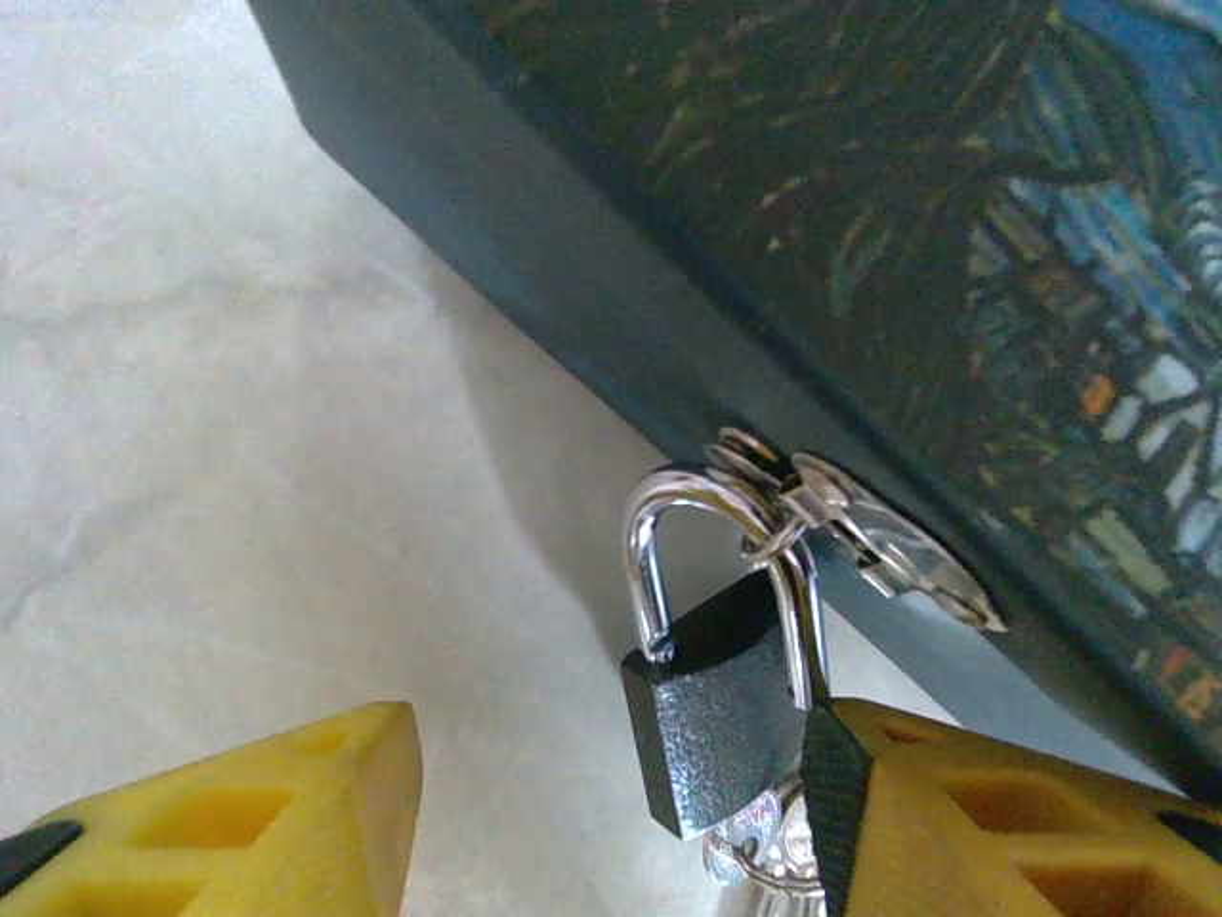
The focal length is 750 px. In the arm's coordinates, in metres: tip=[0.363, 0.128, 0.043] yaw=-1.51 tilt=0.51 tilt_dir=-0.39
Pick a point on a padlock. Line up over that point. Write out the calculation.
Padlock: pixel (705, 736)
Going straight down, the gripper lands at: (571, 677)
Offset right in the image ≈ 0.014 m
Offset up in the image ≈ -0.002 m
Image right, in the arm's axes = (cos(yaw), sin(yaw)) = (cos(-1.51), sin(-1.51)) = (0.061, -0.998)
Image up, in the arm's axes = (-sin(yaw), cos(yaw)) = (0.998, 0.061)
Move = offset right · image right + offset up · image up = 0.014 · (0.061, -0.998) + (-0.002) · (0.998, 0.061) = (-0.001, -0.014) m
Target = tip + move = (0.363, 0.128) + (-0.001, -0.014) = (0.362, 0.114) m
Distance to move = √((-0.001)² + (-0.014)²) = 0.014 m
Already lined up (within 0.02 m)? 0.014 < 0.02, so yes
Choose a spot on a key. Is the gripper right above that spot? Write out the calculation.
Key: pixel (751, 853)
Going straight down, the gripper lands at: (571, 677)
Offset right in the image ≈ 0.025 m
Offset up in the image ≈ -0.025 m
Image right, in the arm's axes = (cos(yaw), sin(yaw)) = (cos(-1.51), sin(-1.51)) = (0.061, -0.998)
Image up, in the arm's axes = (-sin(yaw), cos(yaw)) = (0.998, 0.061)
Move = offset right · image right + offset up · image up = 0.025 · (0.061, -0.998) + (-0.025) · (0.998, 0.061) = (-0.023, -0.026) m
Target = tip + move = (0.363, 0.128) + (-0.023, -0.026) = (0.340, 0.102) m
Distance to move = √((-0.023)² + (-0.026)²) = 0.035 m
Lined up (within 0.02 m)? 0.035 ≥ 0.02, so no
